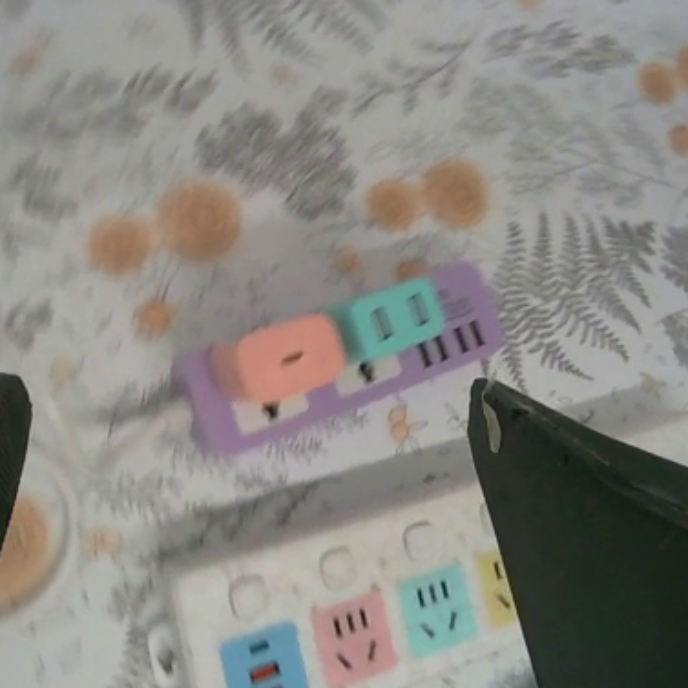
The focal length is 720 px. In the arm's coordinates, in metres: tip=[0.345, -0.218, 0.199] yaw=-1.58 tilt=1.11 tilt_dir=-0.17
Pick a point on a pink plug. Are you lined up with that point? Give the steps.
Pink plug: at (280, 358)
Spot straight below the gripper: (121, 427)
Gap right in the picture ≈ 0.049 m
Gap up in the picture ≈ 0.023 m
Picture right, in the arm's axes = (cos(yaw), sin(yaw)) = (cos(-1.58), sin(-1.58)) = (-0.009, -1.000)
Picture up, in the arm's axes = (-sin(yaw), cos(yaw)) = (1.000, -0.009)
Move = gap right × picture right + gap up × picture up = 0.049 × (-0.009, -1.000) + 0.023 × (1.000, -0.009) = (0.023, -0.049) m
Target = tip + move = (0.345, -0.218) + (0.023, -0.049) = (0.368, -0.267) m
Distance to move = √(0.023² + (-0.049)²) = 0.054 m
Lined up (within 0.02 m)? 0.054 ≥ 0.02, so no
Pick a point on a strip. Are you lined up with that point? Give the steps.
Strip: at (466, 318)
Spot straight below the gripper: (121, 427)
Gap right in the picture ≈ 0.162 m
Gap up in the picture ≈ 0.054 m
Picture right, in the arm's axes = (cos(yaw), sin(yaw)) = (cos(-1.58), sin(-1.58)) = (-0.009, -1.000)
Picture up, in the arm's axes = (-sin(yaw), cos(yaw)) = (1.000, -0.009)
Move = gap right × picture right + gap up × picture up = 0.162 × (-0.009, -1.000) + 0.054 × (1.000, -0.009) = (0.053, -0.162) m
Target = tip + move = (0.345, -0.218) + (0.053, -0.162) = (0.398, -0.380) m
Distance to move = √(0.053² + (-0.162)²) = 0.170 m
Lined up (within 0.02 m)? 0.170 ≥ 0.02, so no
